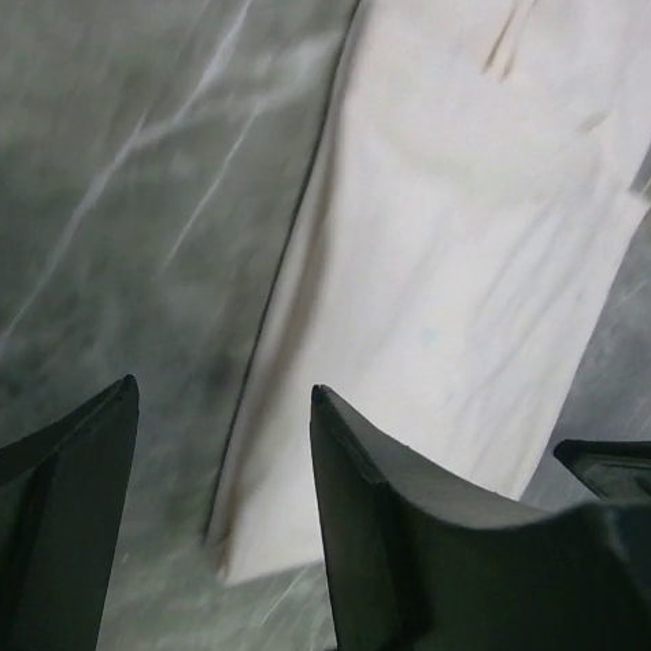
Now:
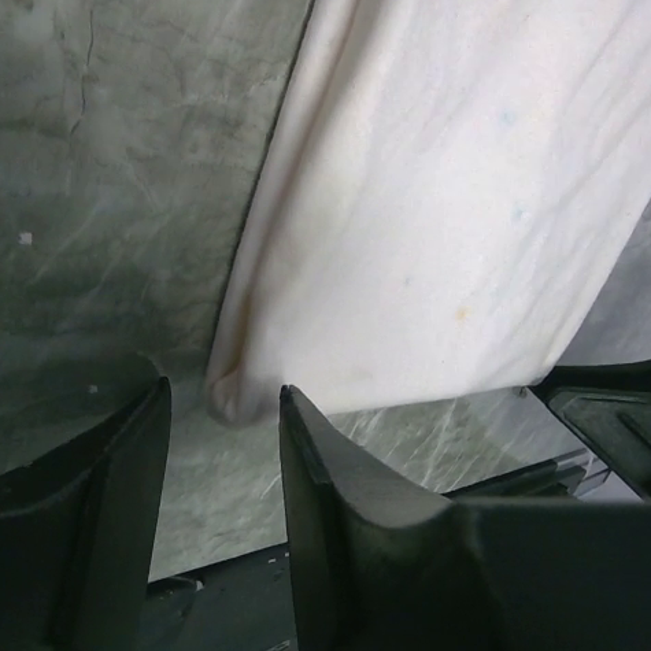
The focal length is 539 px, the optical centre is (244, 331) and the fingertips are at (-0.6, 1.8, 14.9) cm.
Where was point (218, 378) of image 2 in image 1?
[214, 545]
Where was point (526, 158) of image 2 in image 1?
[450, 357]
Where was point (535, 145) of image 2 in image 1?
[455, 349]
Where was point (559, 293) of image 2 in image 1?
[510, 440]
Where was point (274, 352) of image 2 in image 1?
[253, 529]
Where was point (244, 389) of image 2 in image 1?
[233, 554]
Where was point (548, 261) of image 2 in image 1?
[489, 421]
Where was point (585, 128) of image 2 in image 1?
[499, 327]
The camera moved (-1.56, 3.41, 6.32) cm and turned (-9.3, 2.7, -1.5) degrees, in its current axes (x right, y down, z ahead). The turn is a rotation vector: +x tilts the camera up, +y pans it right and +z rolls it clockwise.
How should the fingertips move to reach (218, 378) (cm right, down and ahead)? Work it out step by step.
In image 1: (214, 545)
Lens distortion: small
Without the rotation = (214, 545) rotated by (9.3, -2.7, 1.5) degrees = (186, 449)
Shift in y = 449 − 378 = 71 px
Pixels from centre = 449 − 331 = 118 px
Depth = (focal length × move down − pixels from centre × move ahead) / shift = (539 × 3.41 − 118 × 6.32) / 71 = (1837.99 − 745.76) / 71 = 1092.23 / 71 = 15.4 cm
Right of the camera = (x − centre x) × depth / focal length = (218 − 244) × 15.4 / 539 = -0.7 cm
Down from the camera = (y − centre y) × depth / focal length = (378 − 331) × 15.4 / 539 = 1.3 cm
From the fingertips = (right, down, depth) − fingertips = (-0.7, 1.3, 15.4) − (-0.6, 1.8, 14.9) = (-0.1, -0.5, 0.5) cm
Would the fingertips close on that exact spot? maybe
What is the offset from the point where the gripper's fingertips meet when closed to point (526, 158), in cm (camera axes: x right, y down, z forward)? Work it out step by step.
In image 1: (450, 357)
Lens distortion: small
Without the rotation = (450, 357) rotated by (9.3, -2.7, 1.5) degrees = (423, 275)
Shift in y = 275 − 158 = 117 px
Pixels from centre = 275 − 331 = -56 px
Depth = (focal length × move down − pixels from centre × move ahead) / shift = (539 × 3.41 − (-56) × 6.32) / 117 = (1837.99 − (-353.92)) / 117 = 2191.91 / 117 = 18.7 cm
Right of the camera ≈ 9.9 cm
Down from the camera ≈ -6.1 cm
From the fingertips = (right, down, depth) − fingertips = (9.9, -6.1, 18.7) − (-0.6, 1.8, 14.9) = (10.5, -7.9, 3.8) cm
Would the fingertips close on that exact spot? no
